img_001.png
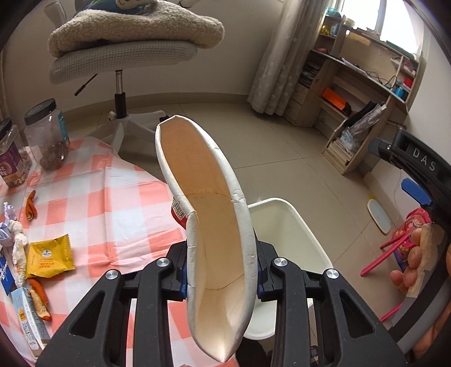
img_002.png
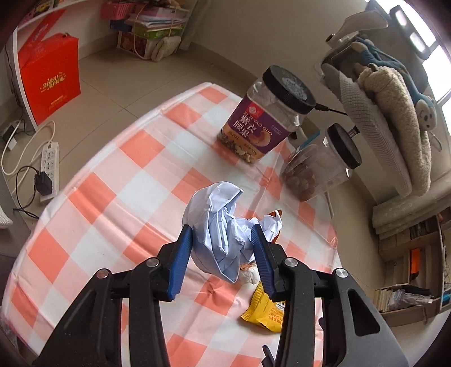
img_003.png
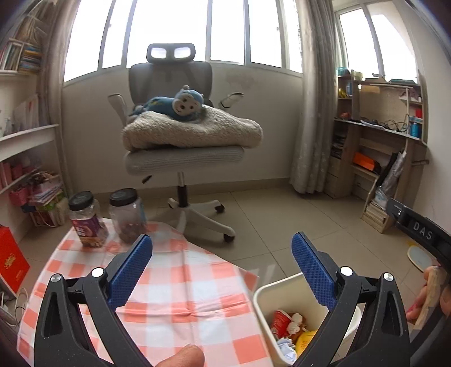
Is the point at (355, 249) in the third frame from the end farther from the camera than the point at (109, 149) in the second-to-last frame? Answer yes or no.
Yes

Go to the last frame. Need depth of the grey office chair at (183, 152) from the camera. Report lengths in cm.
57.1 cm

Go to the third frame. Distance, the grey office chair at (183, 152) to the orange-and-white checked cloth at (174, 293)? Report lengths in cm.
43.2 cm

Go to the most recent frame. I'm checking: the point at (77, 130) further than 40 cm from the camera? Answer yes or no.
Yes

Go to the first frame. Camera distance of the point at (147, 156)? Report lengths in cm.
73.6 cm

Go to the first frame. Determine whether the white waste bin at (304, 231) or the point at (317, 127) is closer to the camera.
The white waste bin at (304, 231)

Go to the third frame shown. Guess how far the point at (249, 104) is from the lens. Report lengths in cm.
126.9 cm

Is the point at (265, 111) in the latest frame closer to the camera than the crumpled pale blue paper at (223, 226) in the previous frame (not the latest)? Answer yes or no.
No

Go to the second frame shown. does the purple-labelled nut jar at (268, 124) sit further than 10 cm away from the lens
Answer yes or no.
Yes

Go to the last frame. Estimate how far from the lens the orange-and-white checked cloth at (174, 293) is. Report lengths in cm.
33.4 cm

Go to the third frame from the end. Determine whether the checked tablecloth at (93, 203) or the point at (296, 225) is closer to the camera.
The checked tablecloth at (93, 203)

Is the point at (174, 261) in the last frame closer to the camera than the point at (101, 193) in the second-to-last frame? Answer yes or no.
No

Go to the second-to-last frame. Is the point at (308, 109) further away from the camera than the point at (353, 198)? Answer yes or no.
No

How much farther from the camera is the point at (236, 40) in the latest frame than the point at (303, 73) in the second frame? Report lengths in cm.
25.9 cm

